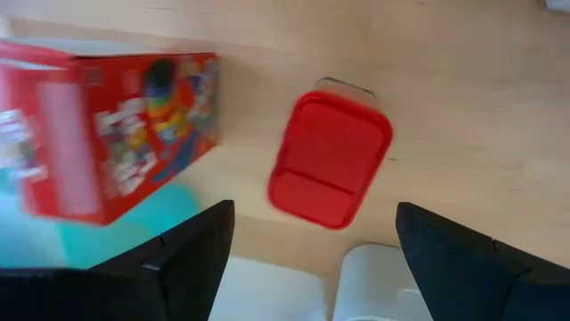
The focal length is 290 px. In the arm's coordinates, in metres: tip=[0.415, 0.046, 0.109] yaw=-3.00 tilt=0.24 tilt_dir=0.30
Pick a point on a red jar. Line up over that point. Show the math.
Red jar: pixel (331, 160)
Where the gripper would land: (325, 177)
Error right in the picture ≈ 0.002 m
Error up in the picture ≈ 0.009 m
Picture right, in the arm's axes = (cos(yaw), sin(yaw)) = (cos(-3.00), sin(-3.00)) = (-0.990, -0.141)
Picture up, in the arm's axes = (-sin(yaw), cos(yaw)) = (0.141, -0.990)
Move = error right * picture right + error up * picture up = 0.002 * (-0.990, -0.141) + 0.009 * (0.141, -0.990) = (-0.001, -0.009) m
New position = tip + move = (0.415, 0.046) + (-0.001, -0.009) = (0.414, 0.037) m
Length of the move = sqrt((-0.001)^2 + (-0.009)^2) = 0.009 m
Lined up already (within 0.02 m)? 0.009 < 0.02, so yes
